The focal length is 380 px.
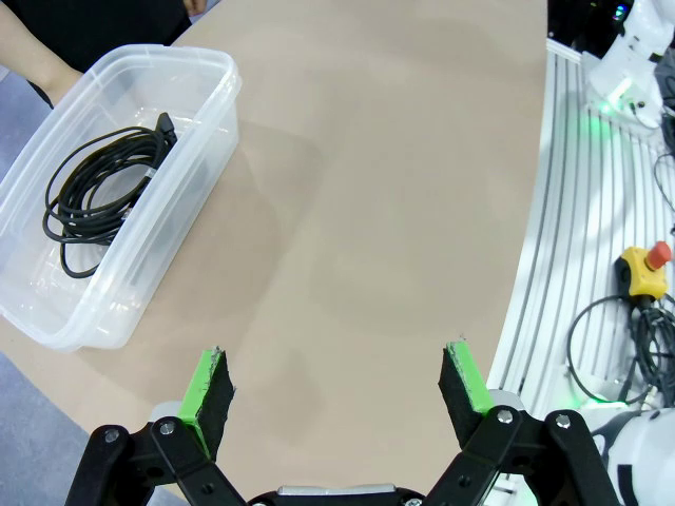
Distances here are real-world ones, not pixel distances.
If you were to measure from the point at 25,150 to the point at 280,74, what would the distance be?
1.154 ft

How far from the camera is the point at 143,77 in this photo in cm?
40.0

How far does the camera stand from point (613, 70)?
2.035 ft

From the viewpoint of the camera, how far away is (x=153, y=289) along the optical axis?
362mm

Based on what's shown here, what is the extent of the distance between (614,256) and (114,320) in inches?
28.92

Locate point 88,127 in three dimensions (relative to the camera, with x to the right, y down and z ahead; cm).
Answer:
(-30.9, -16.5, 38.6)

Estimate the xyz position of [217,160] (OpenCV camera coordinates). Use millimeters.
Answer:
(-130, -109, 397)

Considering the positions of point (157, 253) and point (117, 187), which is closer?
point (157, 253)

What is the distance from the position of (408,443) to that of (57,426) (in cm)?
150.4

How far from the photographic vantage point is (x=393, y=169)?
430mm

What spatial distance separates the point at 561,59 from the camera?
0.747 m

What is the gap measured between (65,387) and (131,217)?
22.7 cm

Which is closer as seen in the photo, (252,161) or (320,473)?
(320,473)

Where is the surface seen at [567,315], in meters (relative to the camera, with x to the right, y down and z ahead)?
(0.357, 0.086, 0.510)

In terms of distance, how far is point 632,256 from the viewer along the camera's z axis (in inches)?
19.30

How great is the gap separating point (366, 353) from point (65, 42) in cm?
69.0

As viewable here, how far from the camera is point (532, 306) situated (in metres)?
0.517

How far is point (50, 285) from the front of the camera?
36.5 cm

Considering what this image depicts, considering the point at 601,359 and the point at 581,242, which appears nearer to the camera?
the point at 601,359

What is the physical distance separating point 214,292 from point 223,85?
206mm

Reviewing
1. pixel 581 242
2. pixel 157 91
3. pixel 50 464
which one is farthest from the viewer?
pixel 50 464

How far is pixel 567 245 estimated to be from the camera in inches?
21.84

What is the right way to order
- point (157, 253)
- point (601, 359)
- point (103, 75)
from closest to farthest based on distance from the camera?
1. point (157, 253)
2. point (103, 75)
3. point (601, 359)
